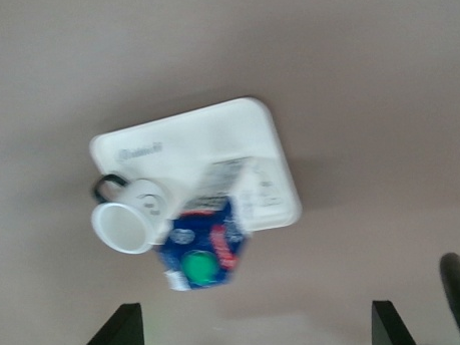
gripper lateral delta to the tray @ (210, 139):
left: 9 centimeters
the tray @ (210, 139) forward offset from fingertips along the approach axis:
44 centimeters
vertical error from the gripper axis to the tray @ (210, 139), wrist view:
up: 5 centimeters
